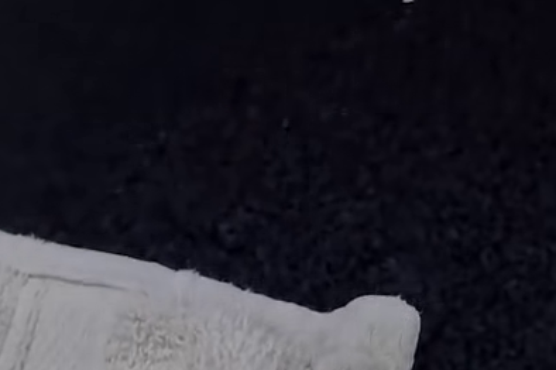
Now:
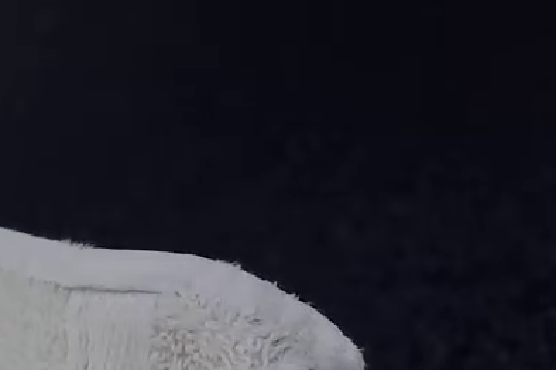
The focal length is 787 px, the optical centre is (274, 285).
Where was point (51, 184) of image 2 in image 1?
out of view
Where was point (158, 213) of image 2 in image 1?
out of view
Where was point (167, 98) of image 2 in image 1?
out of view
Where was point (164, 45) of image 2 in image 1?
out of view
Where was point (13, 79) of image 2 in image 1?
out of view
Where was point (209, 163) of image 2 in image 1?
out of view
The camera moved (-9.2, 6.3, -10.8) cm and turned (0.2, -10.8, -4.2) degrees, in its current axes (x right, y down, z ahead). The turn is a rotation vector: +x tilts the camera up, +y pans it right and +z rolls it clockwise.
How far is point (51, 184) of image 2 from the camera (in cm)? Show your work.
In image 1: out of view, so can't triangulate
Depth by eye ≈ 33.7 cm
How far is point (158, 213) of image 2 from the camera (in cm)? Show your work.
In image 1: out of view, so can't triangulate
Depth by eye ≈ 30.2 cm
